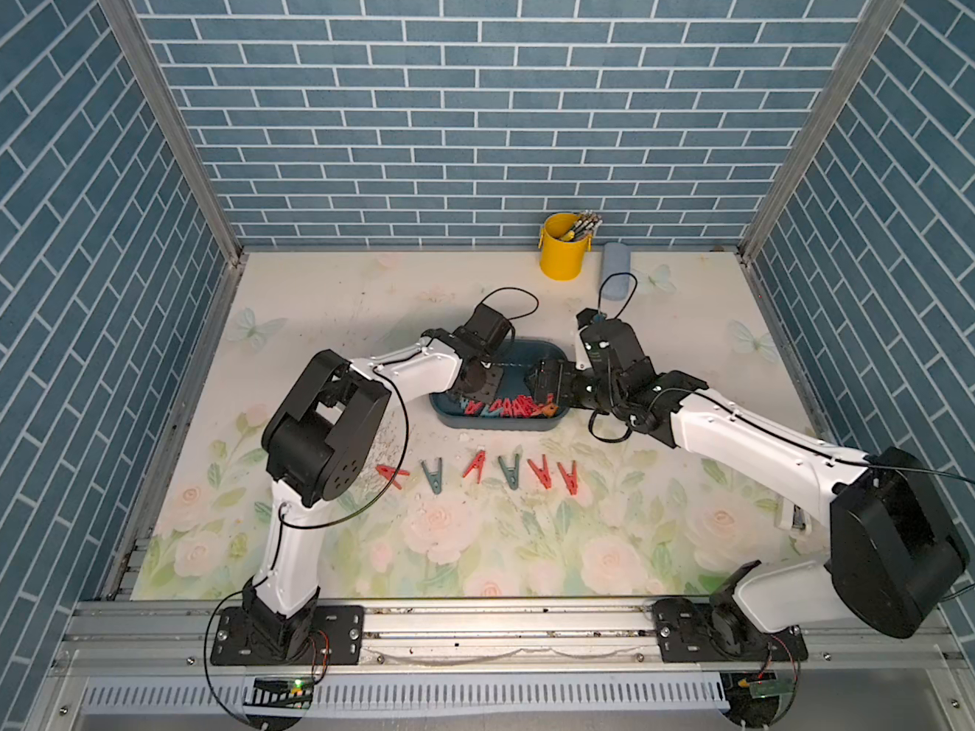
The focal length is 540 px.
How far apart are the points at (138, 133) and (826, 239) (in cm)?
125.1
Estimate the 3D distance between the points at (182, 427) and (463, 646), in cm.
61.4
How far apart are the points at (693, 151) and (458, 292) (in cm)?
55.1
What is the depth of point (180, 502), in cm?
87.1
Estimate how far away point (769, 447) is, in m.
0.517
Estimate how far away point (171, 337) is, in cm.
102.8
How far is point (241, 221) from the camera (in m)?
1.214
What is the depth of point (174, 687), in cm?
71.5
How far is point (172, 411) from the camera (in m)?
1.026
